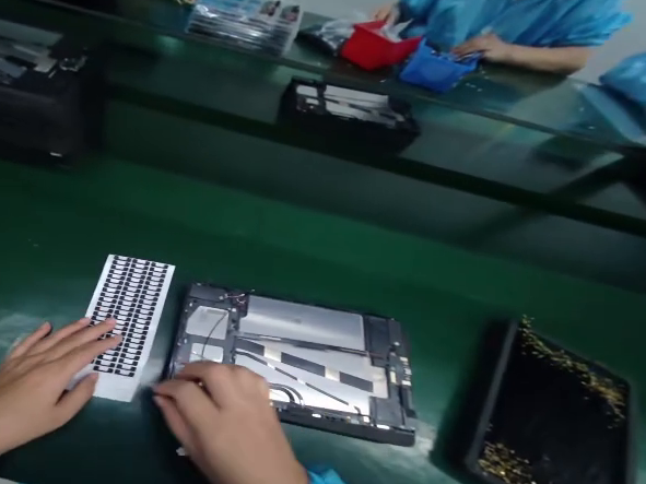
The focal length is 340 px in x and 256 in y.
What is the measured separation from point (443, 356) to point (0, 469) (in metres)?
0.47

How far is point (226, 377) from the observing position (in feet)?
0.99

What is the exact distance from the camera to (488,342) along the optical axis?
0.53 meters

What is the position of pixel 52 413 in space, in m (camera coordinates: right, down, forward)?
(-0.176, 0.164, 0.177)

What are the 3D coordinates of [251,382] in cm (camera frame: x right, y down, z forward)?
(-5.6, 17.1, 31.1)

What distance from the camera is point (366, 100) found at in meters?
0.77

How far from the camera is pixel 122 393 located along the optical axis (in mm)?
240

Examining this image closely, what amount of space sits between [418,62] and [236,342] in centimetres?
89.1

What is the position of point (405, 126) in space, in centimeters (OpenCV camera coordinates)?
(11.7, -25.6, 76.1)

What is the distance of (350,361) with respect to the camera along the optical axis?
38.2cm

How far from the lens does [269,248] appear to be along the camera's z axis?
0.48m

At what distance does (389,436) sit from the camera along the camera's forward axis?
0.36 metres

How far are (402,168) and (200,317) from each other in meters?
0.51

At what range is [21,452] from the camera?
0.563ft

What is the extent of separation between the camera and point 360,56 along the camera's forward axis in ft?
2.90
